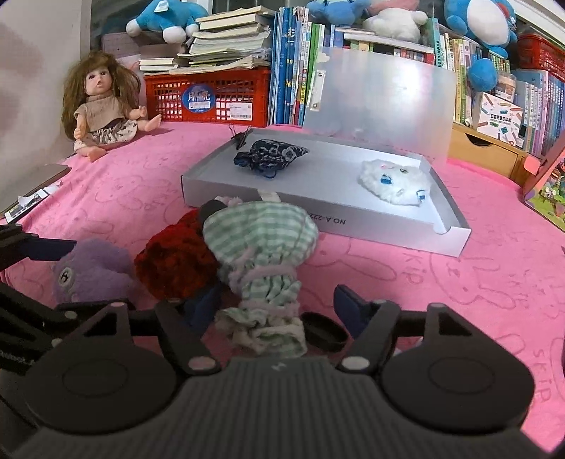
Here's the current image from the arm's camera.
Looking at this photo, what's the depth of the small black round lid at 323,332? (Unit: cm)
It's roughly 14.6 cm from the lens.

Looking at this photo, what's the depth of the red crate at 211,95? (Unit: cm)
It's roughly 58.1 cm from the lens.

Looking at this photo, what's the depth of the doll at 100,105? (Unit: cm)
It's roughly 42.5 cm from the lens.

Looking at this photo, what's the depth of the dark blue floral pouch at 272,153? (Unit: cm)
It's roughly 33.9 cm from the lens.

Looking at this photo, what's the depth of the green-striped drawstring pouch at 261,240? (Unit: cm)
It's roughly 14.2 cm from the lens.

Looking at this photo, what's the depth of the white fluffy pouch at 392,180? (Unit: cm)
It's roughly 28.0 cm from the lens.

